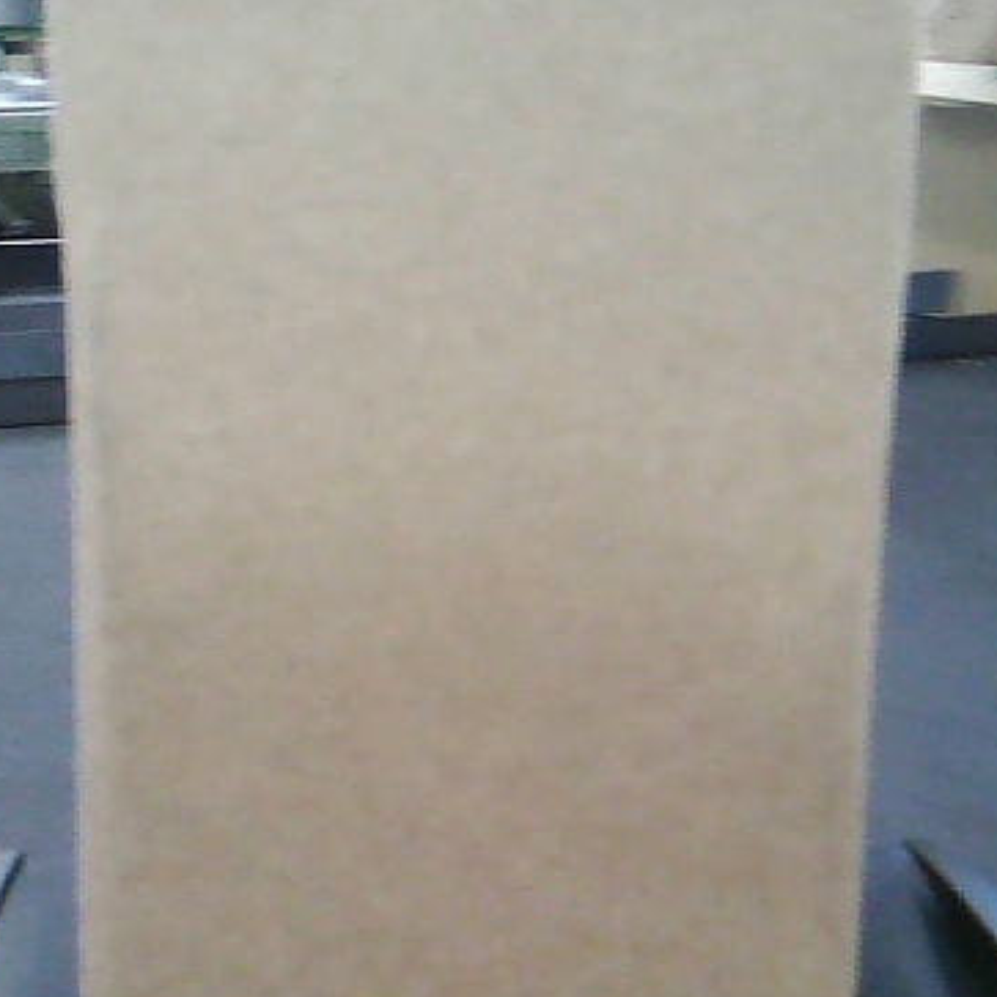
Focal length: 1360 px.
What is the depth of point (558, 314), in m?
0.081
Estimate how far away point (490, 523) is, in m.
0.083
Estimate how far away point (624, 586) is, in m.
0.084
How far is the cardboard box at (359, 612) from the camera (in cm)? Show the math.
Physical size ≈ 5.1 cm
Edges: (75, 612), (874, 612)
Size in pixels = 874 − 75 = 799 px
Distance from the camera = focal length × physical size ÷ size in pixels = 1360 × 5.1 ÷ 799 = 8.7 cm
